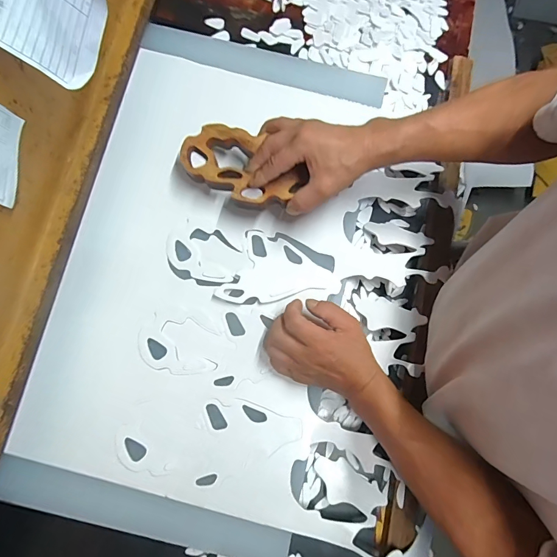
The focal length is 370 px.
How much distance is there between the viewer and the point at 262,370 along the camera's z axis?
48.8 centimetres

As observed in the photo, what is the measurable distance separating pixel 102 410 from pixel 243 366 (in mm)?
194

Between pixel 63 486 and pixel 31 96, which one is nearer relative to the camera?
pixel 31 96

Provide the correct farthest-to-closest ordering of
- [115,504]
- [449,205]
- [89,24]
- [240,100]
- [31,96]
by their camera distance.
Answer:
[240,100] → [449,205] → [115,504] → [31,96] → [89,24]

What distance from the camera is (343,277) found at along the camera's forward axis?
51.3 centimetres

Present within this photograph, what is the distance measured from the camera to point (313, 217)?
53.9cm

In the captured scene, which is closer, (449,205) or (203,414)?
(203,414)

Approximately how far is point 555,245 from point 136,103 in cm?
64.9

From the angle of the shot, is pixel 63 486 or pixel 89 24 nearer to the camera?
pixel 89 24

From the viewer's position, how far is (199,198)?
54.7 cm

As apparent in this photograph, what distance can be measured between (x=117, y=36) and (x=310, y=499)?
2.233 ft

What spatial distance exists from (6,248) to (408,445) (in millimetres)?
471

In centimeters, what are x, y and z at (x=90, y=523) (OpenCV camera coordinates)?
(-22.4, 29.3, 44.6)

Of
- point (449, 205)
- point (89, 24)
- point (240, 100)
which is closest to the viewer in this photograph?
point (89, 24)

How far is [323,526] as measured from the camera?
1.484 feet

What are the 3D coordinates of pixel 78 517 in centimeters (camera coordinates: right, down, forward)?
(-23.9, 28.6, 44.8)

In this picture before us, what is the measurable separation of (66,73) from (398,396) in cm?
45.1

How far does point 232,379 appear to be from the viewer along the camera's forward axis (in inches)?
19.10

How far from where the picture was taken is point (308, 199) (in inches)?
17.65

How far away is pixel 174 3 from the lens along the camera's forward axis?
0.657 m

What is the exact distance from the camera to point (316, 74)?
0.595 metres

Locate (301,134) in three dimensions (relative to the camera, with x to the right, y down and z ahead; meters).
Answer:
(0.026, -0.161, 0.424)

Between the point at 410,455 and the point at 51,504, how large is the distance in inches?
16.68
